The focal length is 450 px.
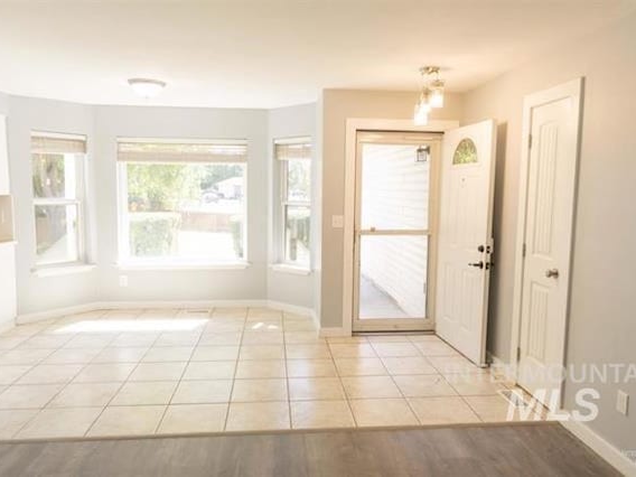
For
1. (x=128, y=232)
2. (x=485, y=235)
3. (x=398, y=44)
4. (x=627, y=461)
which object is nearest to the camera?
(x=627, y=461)

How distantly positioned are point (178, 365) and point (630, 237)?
130 inches

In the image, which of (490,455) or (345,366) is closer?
(490,455)

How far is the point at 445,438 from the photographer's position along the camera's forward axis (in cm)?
271

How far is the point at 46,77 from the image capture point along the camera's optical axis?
156 inches

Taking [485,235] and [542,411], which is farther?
[485,235]

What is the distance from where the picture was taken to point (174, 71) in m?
3.72

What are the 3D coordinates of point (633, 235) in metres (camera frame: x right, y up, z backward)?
(1.62, 0.01, -2.35)

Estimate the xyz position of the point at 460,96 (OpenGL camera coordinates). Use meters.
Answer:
(1.38, 1.37, -4.41)

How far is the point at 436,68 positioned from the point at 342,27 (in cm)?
114

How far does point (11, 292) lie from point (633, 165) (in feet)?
17.7

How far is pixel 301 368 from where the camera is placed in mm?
3734

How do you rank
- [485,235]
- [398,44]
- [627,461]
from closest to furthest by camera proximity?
[627,461], [398,44], [485,235]

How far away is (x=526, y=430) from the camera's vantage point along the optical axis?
9.19ft

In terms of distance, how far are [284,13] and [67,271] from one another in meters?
4.09

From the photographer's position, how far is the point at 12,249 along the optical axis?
15.1ft

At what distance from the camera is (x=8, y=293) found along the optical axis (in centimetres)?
460

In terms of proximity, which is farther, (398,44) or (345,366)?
(345,366)

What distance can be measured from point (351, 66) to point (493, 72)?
3.78ft

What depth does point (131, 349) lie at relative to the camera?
414cm

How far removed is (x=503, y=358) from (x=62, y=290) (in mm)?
4659

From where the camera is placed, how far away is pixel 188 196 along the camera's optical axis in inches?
220

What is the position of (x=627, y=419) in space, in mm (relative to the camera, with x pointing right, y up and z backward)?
(1616, -944, -2379)
